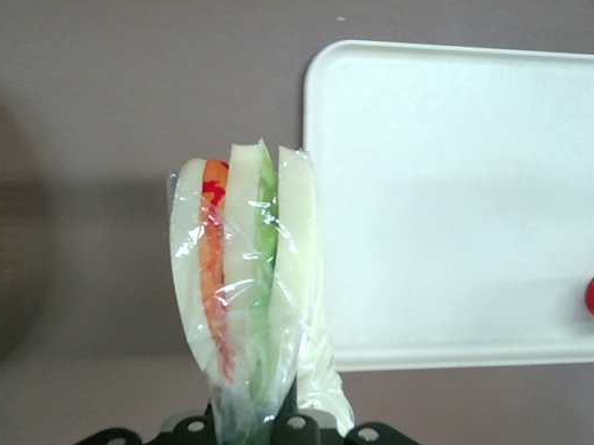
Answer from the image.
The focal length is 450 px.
pixel of the wrapped sandwich = (243, 268)
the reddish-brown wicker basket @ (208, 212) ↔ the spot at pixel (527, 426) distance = Not found
depth at the spot at pixel (372, 358) = 38.3 centimeters
distance camera to the spot at pixel (183, 310) = 13.7 centimeters
